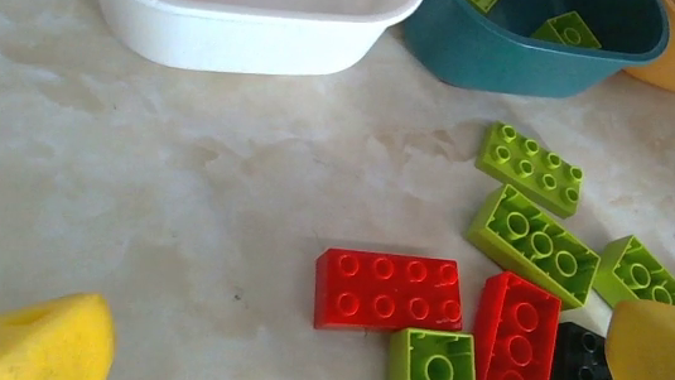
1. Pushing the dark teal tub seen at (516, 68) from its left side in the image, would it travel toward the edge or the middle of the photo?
The edge
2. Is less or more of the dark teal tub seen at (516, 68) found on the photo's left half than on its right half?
Less
